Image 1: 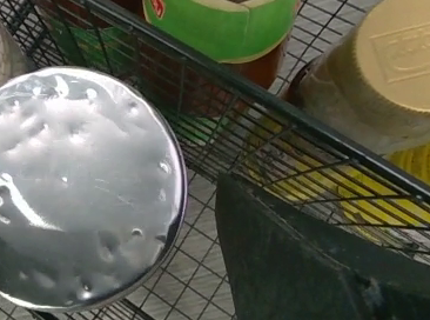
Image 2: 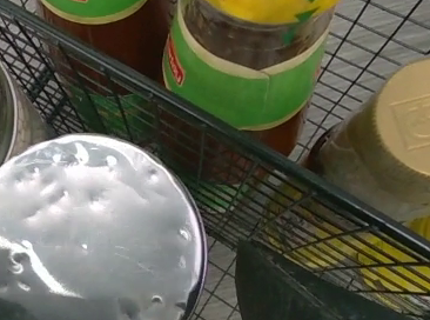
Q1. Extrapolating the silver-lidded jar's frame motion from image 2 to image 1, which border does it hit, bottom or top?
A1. top

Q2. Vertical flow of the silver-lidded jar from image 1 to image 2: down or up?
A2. down

